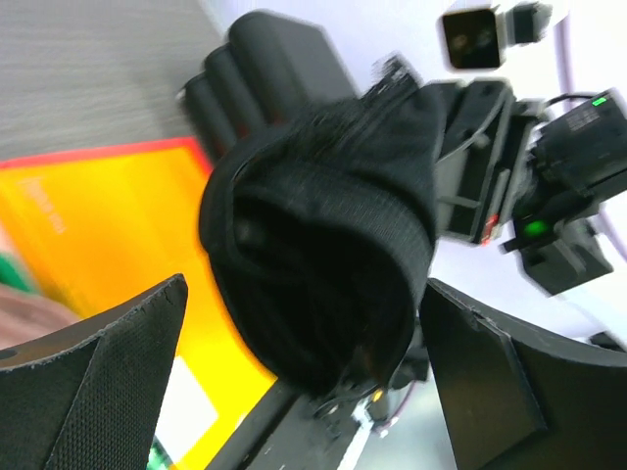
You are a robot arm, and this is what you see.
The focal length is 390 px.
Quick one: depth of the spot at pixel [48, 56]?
445 millimeters
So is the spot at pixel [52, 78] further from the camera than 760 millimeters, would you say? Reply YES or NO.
NO
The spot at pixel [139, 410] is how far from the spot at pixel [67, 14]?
573 millimeters
